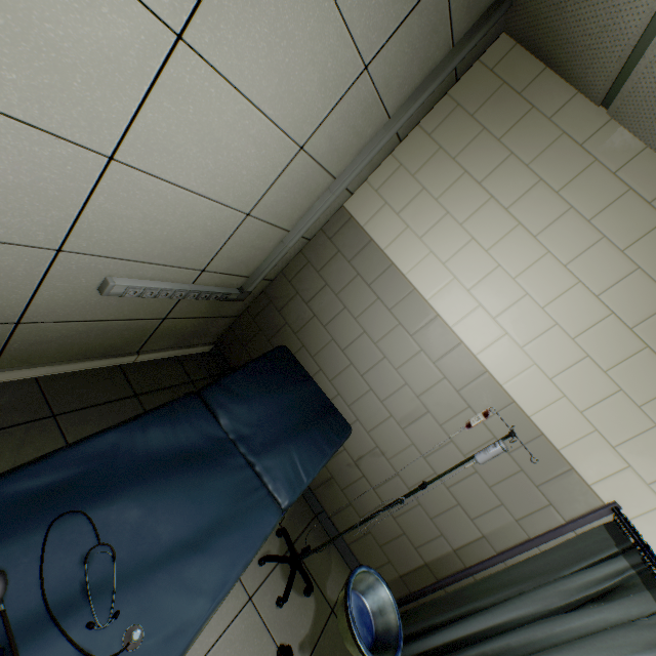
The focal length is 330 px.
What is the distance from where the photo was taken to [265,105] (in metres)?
1.46

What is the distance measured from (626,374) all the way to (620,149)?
1.30 metres

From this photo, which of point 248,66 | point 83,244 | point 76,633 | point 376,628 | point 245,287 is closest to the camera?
point 76,633

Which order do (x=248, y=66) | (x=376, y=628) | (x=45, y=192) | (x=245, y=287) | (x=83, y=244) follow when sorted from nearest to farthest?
1. (x=45, y=192)
2. (x=248, y=66)
3. (x=83, y=244)
4. (x=376, y=628)
5. (x=245, y=287)

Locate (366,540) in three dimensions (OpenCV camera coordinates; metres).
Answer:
(0.31, 1.71, 2.63)

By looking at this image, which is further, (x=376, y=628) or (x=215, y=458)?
(x=376, y=628)

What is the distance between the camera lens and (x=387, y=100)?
1934mm

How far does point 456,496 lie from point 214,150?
2601 millimetres

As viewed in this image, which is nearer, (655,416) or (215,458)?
(215,458)

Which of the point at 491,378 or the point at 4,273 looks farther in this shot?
the point at 491,378

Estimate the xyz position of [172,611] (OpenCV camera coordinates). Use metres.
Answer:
(-0.48, 0.87, 1.01)

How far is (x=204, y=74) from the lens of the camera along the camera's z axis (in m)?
1.21

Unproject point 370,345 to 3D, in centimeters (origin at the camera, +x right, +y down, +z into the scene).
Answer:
(33, 14, 254)

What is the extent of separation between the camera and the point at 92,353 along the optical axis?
2129mm

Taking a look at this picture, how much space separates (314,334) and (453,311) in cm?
110

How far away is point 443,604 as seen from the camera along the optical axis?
204 centimetres

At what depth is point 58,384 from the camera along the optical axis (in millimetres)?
2006

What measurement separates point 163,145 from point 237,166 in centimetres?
38

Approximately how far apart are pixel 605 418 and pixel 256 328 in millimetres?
2575

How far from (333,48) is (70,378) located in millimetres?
2358

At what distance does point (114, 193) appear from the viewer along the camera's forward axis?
1.36 meters

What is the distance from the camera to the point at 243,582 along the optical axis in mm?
2020

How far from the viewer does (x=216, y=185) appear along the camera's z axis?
1.65 metres
